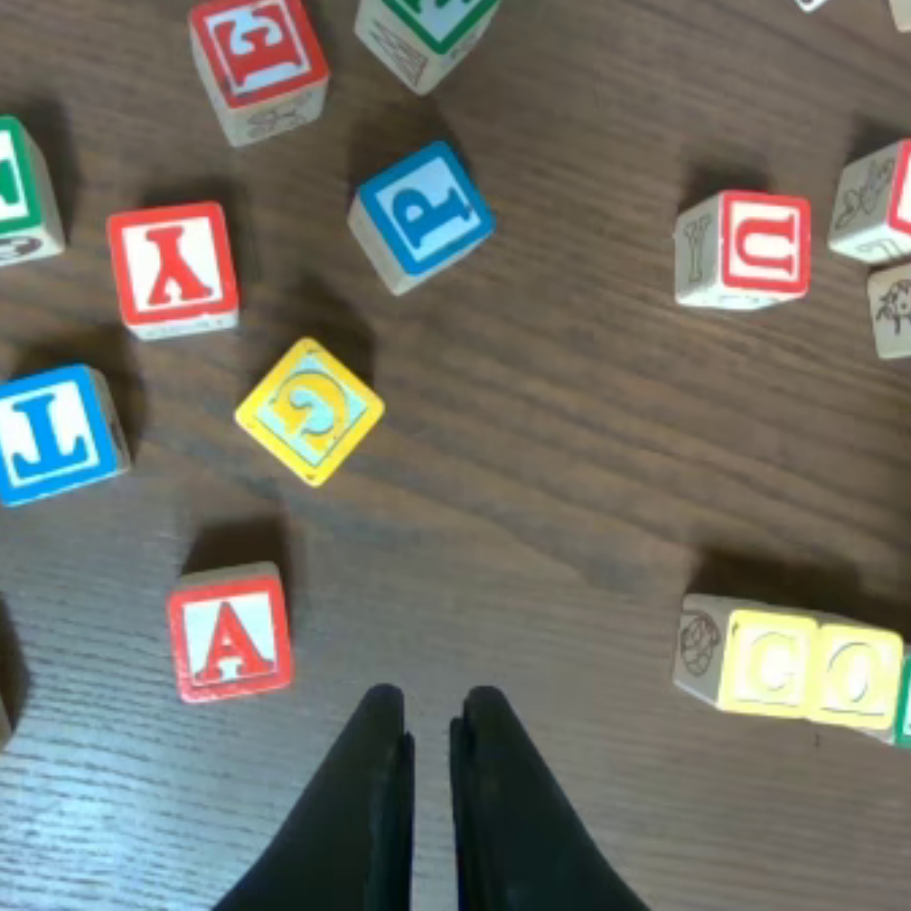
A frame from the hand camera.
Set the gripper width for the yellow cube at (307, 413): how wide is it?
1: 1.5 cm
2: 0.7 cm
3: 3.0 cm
3

